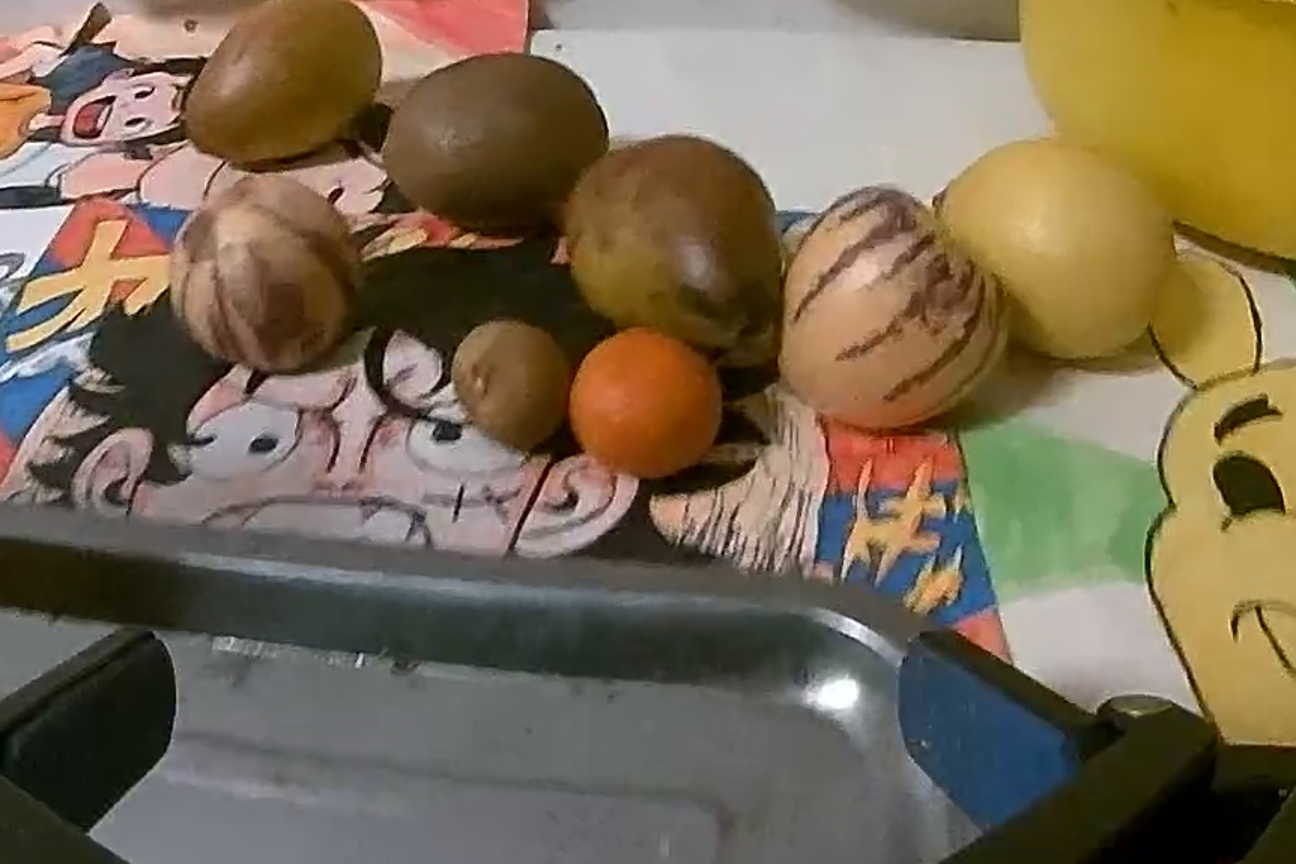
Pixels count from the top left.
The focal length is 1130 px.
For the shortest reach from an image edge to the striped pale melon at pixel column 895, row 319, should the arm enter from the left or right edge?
Right.
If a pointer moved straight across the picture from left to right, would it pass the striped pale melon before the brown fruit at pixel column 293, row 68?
No.
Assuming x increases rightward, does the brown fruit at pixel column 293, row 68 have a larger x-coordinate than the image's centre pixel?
No.
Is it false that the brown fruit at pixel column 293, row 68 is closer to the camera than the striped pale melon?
Yes.
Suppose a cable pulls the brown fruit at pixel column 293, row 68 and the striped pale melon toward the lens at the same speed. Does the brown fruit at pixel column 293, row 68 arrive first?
No.
